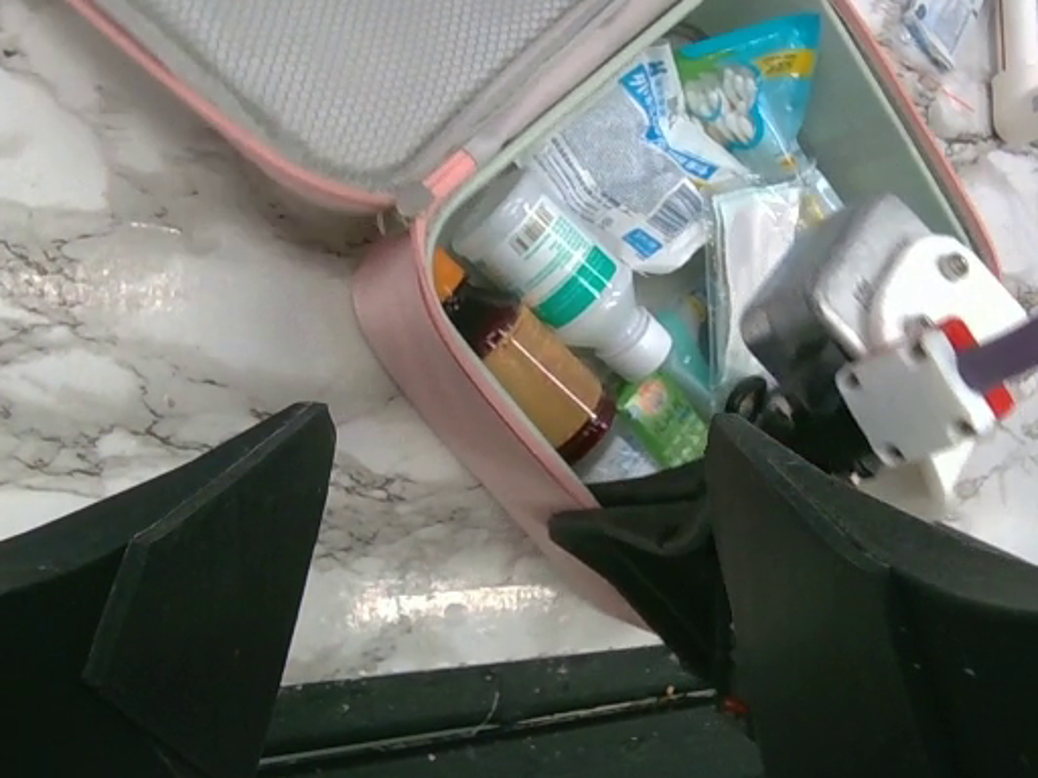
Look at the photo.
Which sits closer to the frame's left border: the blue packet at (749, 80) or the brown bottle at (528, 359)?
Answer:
the brown bottle
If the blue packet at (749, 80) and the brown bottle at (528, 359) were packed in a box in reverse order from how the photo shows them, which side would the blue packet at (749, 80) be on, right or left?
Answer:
left
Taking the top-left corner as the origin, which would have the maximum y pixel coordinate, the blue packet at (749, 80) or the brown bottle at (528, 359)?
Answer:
the brown bottle
